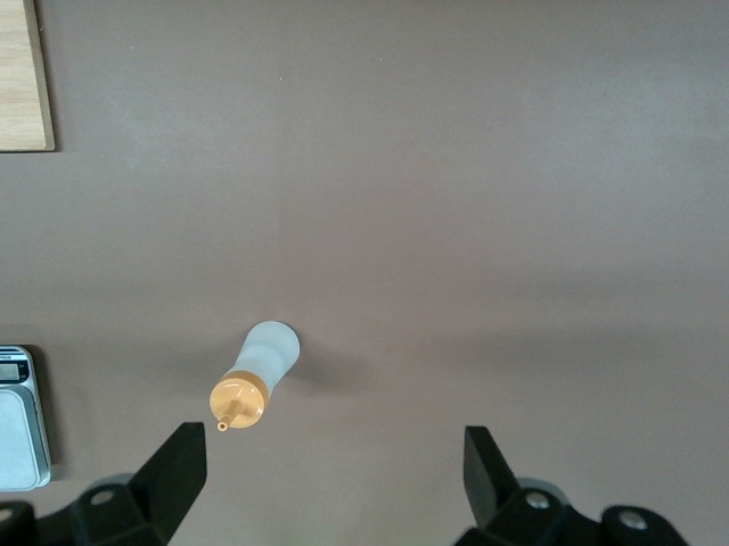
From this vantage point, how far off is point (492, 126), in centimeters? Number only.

51.8

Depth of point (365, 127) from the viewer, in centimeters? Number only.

52.1

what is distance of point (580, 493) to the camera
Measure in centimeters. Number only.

61.4

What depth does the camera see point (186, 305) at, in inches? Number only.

22.4

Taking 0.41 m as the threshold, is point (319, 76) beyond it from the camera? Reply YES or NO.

YES

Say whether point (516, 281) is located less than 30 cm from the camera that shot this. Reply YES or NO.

NO

